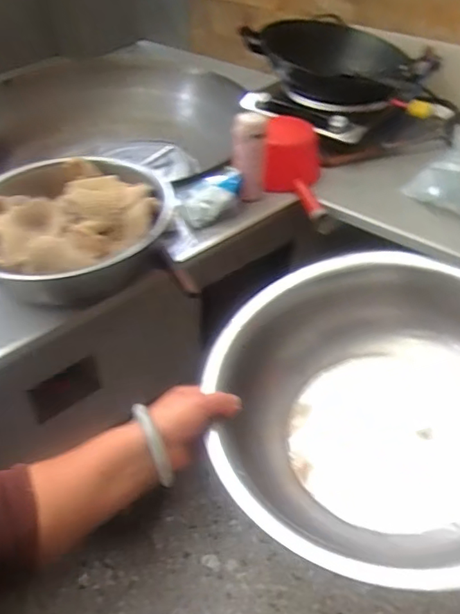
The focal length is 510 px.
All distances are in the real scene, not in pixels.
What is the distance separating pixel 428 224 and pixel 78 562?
1.187m

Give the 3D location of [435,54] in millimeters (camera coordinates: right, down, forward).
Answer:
(511, -626, 1282)

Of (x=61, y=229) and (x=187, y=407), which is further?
(x=61, y=229)

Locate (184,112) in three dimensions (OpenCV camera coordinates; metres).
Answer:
(-0.150, -0.640, 1.673)

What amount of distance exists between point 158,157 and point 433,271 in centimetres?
118.1

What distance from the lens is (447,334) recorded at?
22.53 inches

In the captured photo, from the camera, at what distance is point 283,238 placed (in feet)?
3.995

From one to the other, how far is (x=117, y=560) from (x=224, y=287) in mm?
749

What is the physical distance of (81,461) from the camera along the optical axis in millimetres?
432

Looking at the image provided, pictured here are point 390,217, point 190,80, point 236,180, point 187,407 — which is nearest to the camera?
point 187,407

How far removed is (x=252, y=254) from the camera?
1.172m

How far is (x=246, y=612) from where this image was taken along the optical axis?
121.5cm

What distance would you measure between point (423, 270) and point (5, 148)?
1.526 metres

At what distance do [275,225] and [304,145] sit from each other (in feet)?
0.634

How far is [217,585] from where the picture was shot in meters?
1.259

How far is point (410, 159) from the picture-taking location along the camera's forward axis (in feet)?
4.210

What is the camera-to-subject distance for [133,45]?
192.8 centimetres

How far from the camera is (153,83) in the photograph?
1.694 metres

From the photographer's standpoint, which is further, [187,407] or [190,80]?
[190,80]

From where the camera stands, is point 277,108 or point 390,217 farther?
point 277,108

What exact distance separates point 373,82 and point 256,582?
4.162 ft

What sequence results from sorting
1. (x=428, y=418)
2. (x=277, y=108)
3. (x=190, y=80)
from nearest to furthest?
(x=428, y=418), (x=277, y=108), (x=190, y=80)

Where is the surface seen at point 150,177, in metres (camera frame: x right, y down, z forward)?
(-0.155, -0.253, 0.986)
